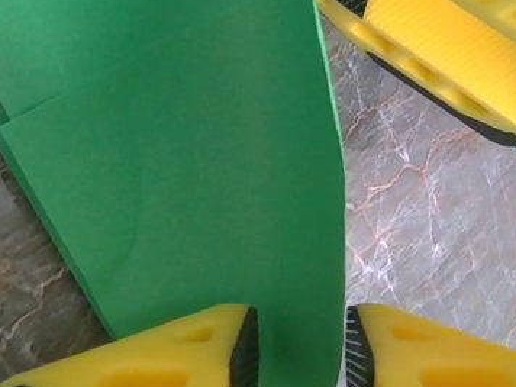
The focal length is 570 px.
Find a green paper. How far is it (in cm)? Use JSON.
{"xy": [203, 179], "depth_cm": 8.5}
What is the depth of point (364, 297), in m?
0.136
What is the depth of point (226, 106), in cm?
8.2
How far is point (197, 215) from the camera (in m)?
0.087
